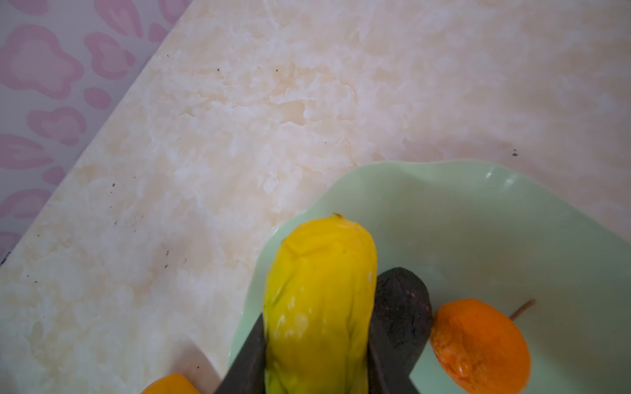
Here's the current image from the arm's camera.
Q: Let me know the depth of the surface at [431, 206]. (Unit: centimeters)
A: 14.5
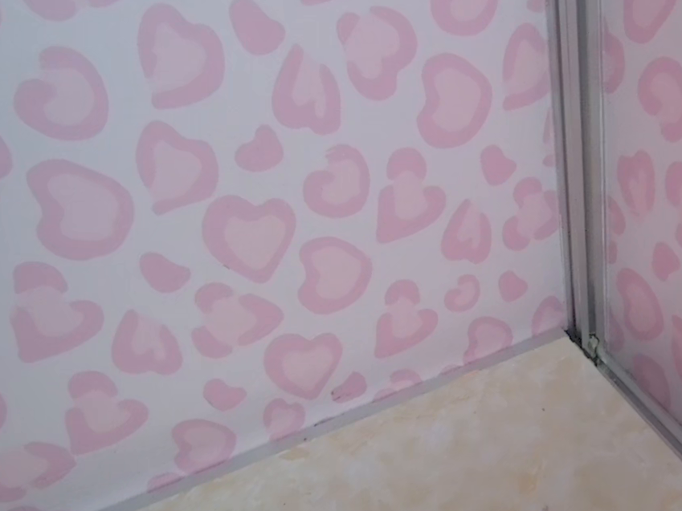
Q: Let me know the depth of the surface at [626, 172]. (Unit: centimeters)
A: 44.2
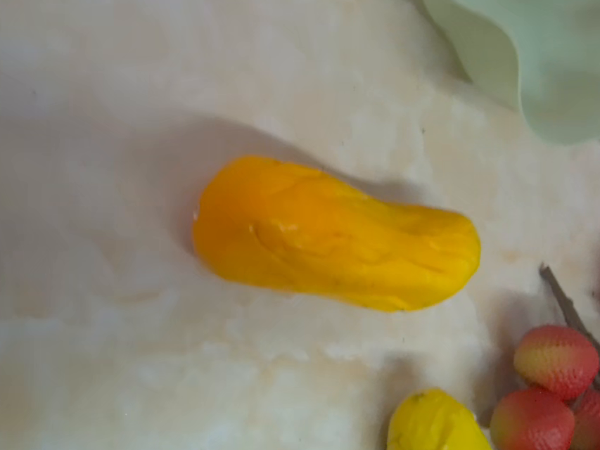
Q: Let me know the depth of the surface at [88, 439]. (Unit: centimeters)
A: 16.4
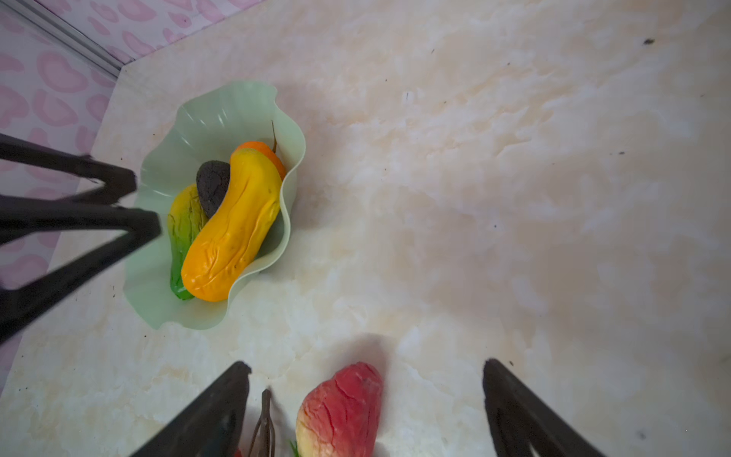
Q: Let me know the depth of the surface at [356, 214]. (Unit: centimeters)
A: 23.7
